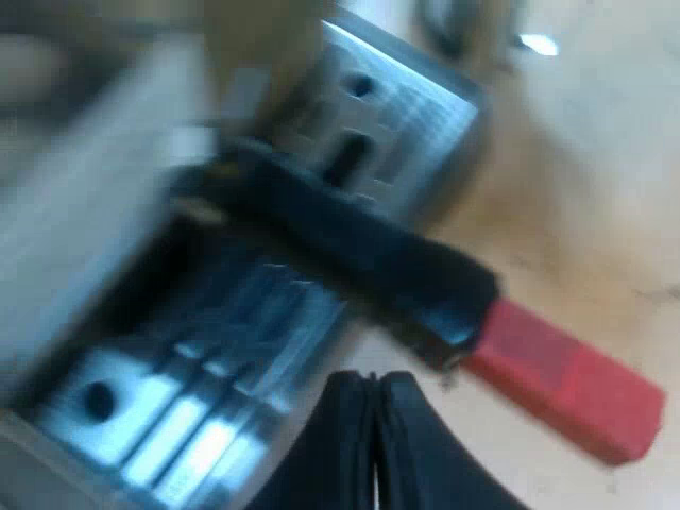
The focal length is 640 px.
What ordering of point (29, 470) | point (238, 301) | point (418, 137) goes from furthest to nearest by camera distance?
1. point (418, 137)
2. point (238, 301)
3. point (29, 470)

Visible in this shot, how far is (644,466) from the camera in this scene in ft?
1.150

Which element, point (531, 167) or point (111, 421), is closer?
point (111, 421)

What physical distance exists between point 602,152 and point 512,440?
21.5 centimetres

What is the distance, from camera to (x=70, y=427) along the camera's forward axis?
27.0 centimetres

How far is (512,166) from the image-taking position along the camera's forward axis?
43.0 cm

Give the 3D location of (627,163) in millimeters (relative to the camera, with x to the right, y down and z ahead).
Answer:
(190, -74, 443)

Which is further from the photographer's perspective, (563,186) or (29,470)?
(563,186)

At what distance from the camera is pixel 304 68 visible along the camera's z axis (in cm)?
36.6

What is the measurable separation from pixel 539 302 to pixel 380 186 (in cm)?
12.6

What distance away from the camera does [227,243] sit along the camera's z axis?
1.033 feet

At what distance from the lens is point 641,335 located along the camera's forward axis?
0.386 m

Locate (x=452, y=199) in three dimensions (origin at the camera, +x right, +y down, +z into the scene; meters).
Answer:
(0.065, -0.045, 0.404)

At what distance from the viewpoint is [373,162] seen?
345mm

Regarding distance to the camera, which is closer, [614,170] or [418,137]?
[418,137]

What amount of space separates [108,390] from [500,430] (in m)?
0.202

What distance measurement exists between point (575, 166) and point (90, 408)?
333 millimetres

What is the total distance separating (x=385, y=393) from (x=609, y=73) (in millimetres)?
449

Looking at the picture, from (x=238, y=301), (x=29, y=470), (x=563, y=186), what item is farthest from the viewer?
(x=563, y=186)

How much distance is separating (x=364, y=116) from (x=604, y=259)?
6.97 inches

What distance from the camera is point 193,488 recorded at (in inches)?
10.44

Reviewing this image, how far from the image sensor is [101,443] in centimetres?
26.8

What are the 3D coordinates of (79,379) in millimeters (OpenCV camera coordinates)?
(-116, 47, 279)
